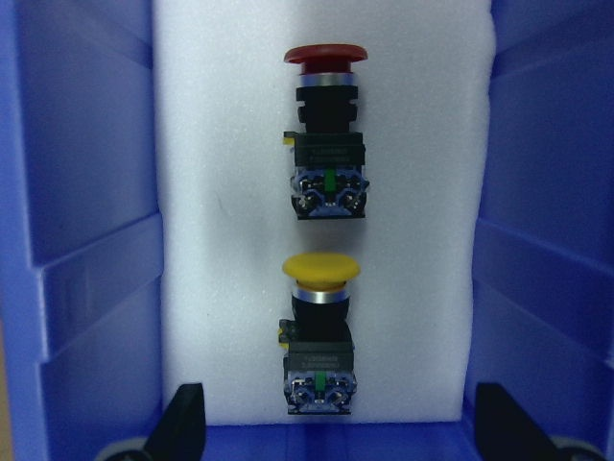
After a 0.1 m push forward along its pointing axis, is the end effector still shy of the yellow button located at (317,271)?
no
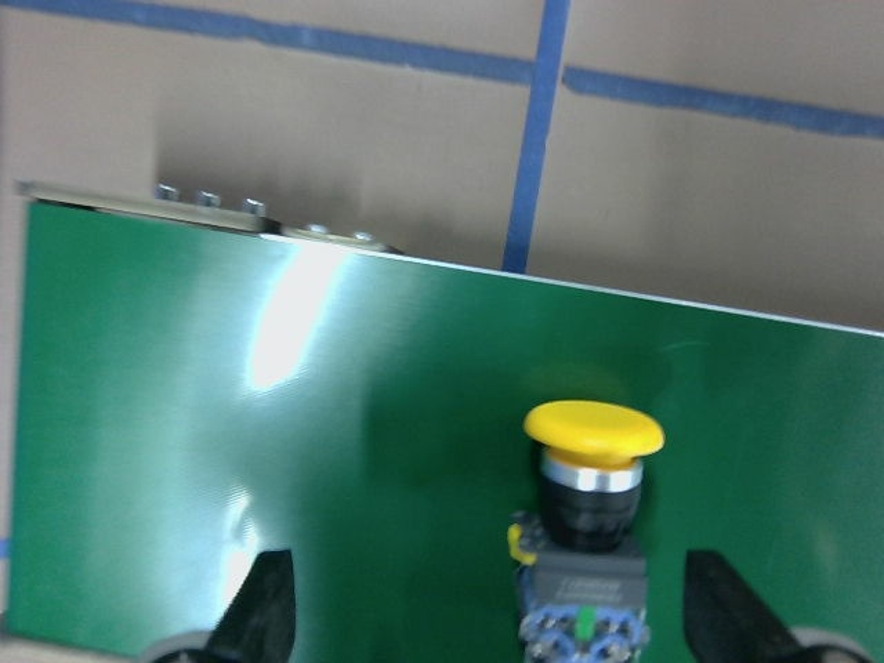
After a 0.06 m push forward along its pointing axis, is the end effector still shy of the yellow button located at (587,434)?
no
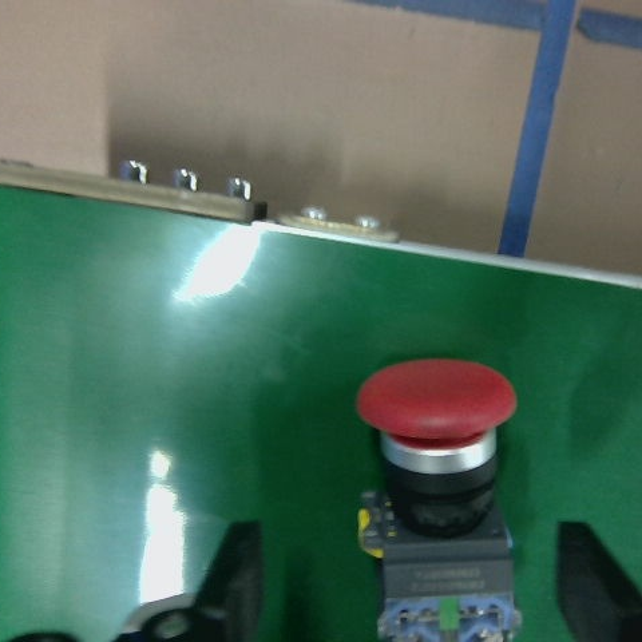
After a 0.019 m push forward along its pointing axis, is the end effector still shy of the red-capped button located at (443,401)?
no
